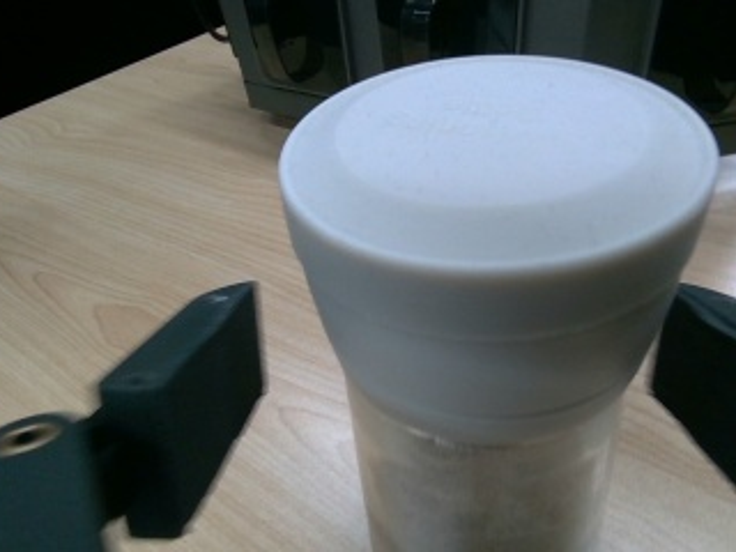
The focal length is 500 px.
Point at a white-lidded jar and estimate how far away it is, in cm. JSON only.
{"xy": [500, 178], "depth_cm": 7.5}
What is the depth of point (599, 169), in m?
0.074
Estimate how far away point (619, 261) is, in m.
0.063
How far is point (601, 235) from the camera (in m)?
0.064
